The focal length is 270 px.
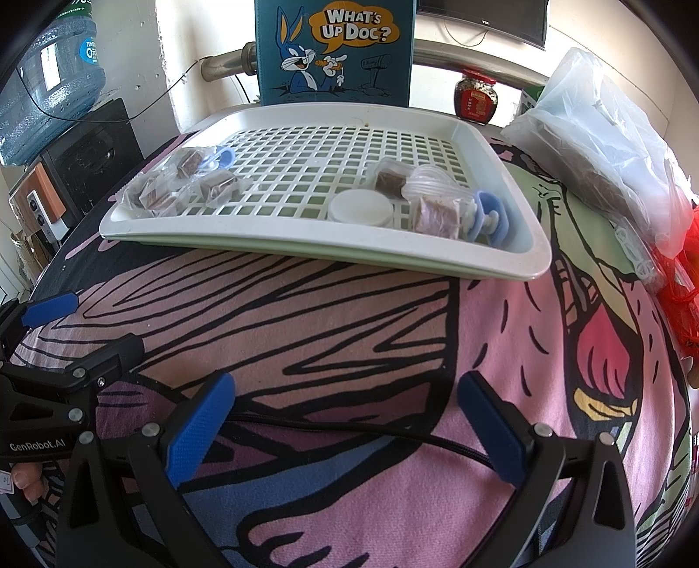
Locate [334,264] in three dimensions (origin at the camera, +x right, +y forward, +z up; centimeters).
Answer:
(-0.7, 15.6, 1.8)

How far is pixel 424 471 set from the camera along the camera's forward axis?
89 mm

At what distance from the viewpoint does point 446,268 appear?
11.3 cm

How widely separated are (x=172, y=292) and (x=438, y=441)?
0.168 meters

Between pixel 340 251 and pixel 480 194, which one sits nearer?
pixel 340 251

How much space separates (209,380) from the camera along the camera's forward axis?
0.304 feet

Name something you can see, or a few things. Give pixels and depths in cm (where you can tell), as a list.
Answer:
- white lattice tray [516, 210]: 14.0 cm
- printed cloth [371, 332]: 12.9 cm
- white lid [361, 208]: 14.9 cm
- black cable [393, 431]

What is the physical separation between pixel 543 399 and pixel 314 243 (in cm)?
13.8

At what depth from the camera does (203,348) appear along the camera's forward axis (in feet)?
0.402

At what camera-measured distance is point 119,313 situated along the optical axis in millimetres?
134

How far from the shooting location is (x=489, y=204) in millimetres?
147

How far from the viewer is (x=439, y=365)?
0.118m

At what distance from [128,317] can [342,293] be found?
0.142 meters

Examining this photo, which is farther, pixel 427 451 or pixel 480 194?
pixel 480 194

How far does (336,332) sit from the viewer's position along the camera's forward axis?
0.425ft

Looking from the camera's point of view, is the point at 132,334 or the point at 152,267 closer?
the point at 132,334

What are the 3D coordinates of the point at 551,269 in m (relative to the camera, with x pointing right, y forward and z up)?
(0.150, 0.154, 0.018)
